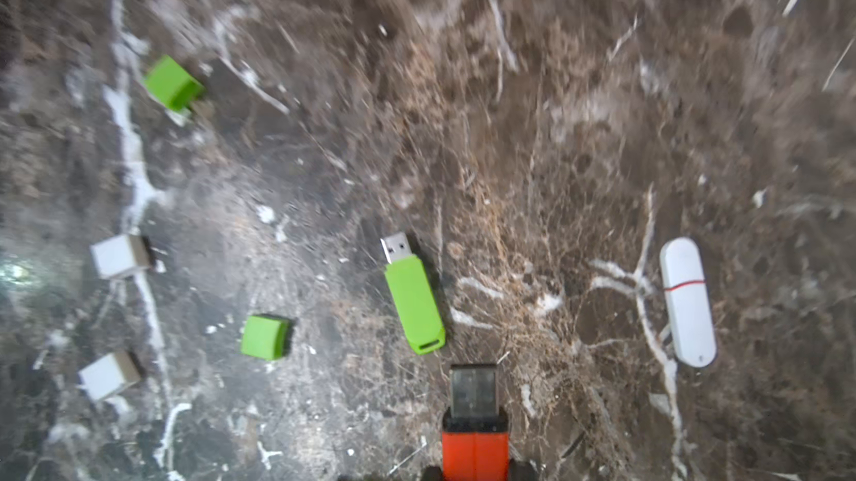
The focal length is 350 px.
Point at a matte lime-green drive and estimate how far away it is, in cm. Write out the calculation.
Position in the image: (412, 294)
Edges: (393, 299), (430, 287)
Size in pixels = √((430 − 393)² + (299 − 287)²) = 39 px
True size ≈ 1.8 cm
Depth = focal length × true size ÷ size in pixels = 350 × 1.8 ÷ 39 = 16.2 cm
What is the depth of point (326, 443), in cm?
17.4
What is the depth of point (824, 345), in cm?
18.1
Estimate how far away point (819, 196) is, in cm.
18.1
